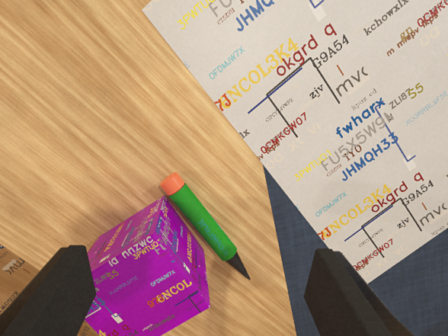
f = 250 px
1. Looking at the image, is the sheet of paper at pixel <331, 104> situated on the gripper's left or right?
right
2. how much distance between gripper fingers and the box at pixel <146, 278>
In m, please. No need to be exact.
approx. 0.06 m
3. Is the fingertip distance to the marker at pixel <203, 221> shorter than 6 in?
yes
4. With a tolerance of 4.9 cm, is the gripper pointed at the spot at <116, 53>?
no
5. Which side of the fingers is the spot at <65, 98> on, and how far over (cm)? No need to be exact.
left: 10 cm
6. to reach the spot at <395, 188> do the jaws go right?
yes
